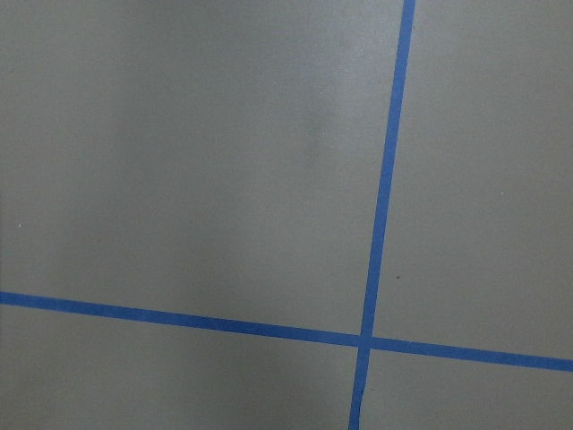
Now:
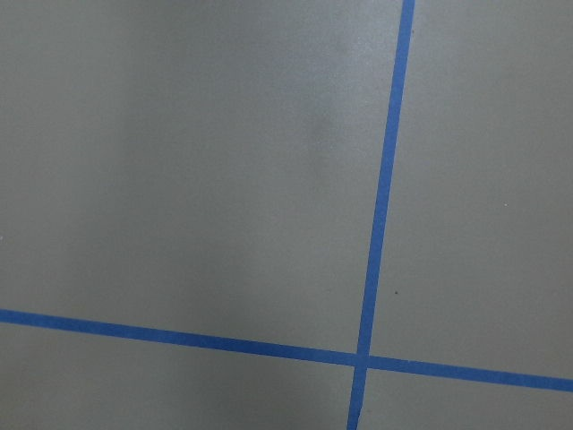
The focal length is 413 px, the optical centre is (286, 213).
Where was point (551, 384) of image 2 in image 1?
[545, 364]
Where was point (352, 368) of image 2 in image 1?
[356, 349]
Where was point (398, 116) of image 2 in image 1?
[400, 108]
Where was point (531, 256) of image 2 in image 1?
[527, 242]
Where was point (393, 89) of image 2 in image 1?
[395, 82]
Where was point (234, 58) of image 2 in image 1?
[242, 53]
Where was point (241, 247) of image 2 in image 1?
[250, 234]
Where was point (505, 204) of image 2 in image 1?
[502, 192]
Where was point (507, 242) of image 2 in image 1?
[503, 228]
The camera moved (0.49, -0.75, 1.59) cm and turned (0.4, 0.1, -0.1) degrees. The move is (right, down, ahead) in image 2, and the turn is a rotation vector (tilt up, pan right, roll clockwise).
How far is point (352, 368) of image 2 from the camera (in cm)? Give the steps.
In image 1: (356, 349)
Lens distortion: small
With the camera's turn undone = (356, 349) rotated by (-0.4, -0.1, 0.1) degrees = (355, 352)
Parallax in y = 352 - 368 = -16 px
Pixels from centre = 352 - 213 = 139 px
Depth = (focal length * move down - pixels from centre * move ahead) / parallax = (413 * (-0.75) - 139 * 1.59) / (-16) = (-309.75 - 221.01) / (-16) = -530.76 / (-16) = 33.2 cm
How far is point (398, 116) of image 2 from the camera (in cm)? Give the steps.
In image 1: (400, 108)
Lens distortion: small
With the camera's turn undone = (400, 108) rotated by (-0.4, -0.1, 0.1) degrees = (399, 111)
Parallax in y = 111 - 116 = -5 px, too small to triangulate
Depth ≈ 33.6 cm
